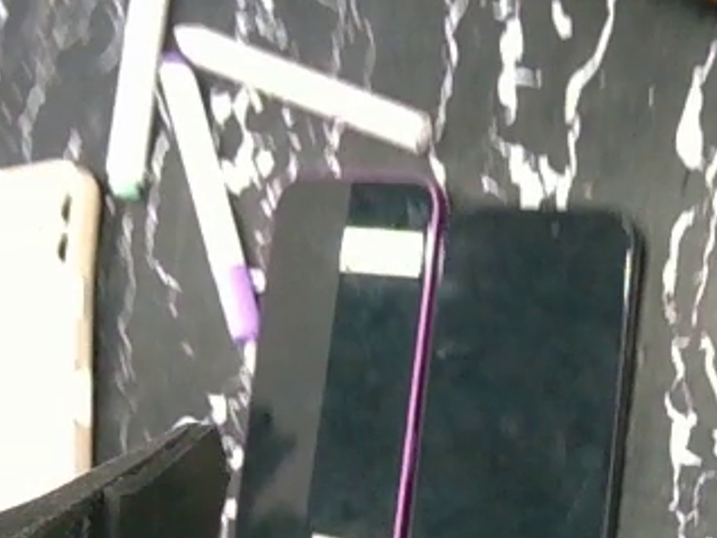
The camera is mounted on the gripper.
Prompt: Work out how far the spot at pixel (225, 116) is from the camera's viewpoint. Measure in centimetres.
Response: About 41.5 cm.

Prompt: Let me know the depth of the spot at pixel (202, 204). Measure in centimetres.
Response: 40.2 cm or so.

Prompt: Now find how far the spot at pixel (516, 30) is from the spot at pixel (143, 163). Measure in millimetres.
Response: They're about 169 mm apart.

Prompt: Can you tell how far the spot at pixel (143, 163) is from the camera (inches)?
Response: 17.0 in.

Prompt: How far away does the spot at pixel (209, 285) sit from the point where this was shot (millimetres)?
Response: 404 mm or so.

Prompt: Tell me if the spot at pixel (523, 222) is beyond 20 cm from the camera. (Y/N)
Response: Y

